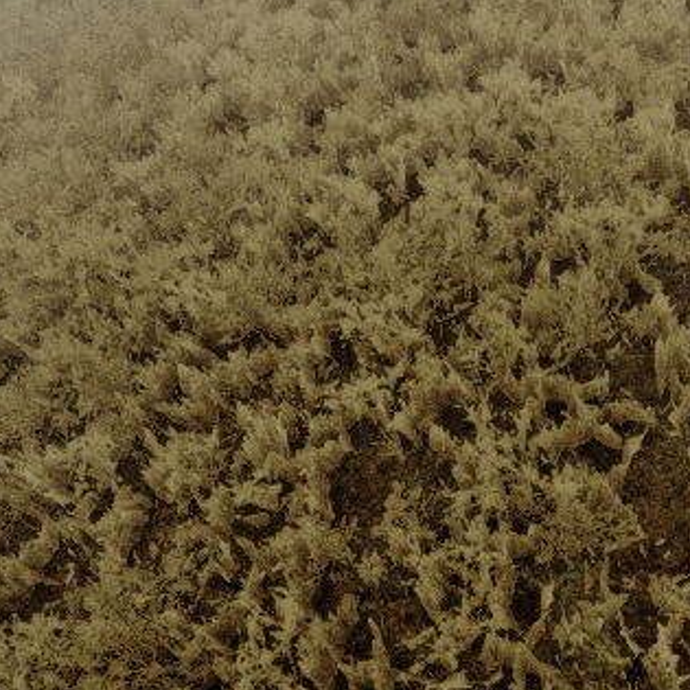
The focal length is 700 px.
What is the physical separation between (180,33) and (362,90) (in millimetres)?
3028

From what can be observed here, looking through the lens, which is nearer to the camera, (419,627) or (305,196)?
(419,627)

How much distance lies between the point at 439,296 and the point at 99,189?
351cm

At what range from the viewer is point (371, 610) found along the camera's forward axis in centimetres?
382

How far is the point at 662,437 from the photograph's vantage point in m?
3.78

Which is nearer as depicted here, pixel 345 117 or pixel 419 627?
pixel 419 627

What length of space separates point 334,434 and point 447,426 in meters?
0.68

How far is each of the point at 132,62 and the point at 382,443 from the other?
5.62 metres

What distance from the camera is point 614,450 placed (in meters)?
3.83

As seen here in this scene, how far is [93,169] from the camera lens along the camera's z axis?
5965 millimetres

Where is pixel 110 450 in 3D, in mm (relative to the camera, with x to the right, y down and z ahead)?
(-1390, 575, 4487)

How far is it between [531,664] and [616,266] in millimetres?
2006

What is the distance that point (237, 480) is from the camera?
446 centimetres

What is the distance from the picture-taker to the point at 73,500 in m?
4.48

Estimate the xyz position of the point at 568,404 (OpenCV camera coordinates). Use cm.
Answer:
(124, 29, 395)

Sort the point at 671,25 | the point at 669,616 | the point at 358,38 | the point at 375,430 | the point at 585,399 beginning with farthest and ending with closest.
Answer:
the point at 358,38 > the point at 671,25 > the point at 375,430 > the point at 585,399 > the point at 669,616

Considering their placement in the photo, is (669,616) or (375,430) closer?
(669,616)

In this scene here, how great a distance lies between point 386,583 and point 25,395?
108 inches

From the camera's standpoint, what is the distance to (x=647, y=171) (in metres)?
4.58

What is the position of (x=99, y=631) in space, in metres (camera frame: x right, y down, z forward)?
(-1.09, 1.24, 3.56)

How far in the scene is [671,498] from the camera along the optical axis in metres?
3.62

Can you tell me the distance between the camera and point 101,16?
7508mm

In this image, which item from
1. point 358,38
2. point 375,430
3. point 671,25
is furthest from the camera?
point 358,38
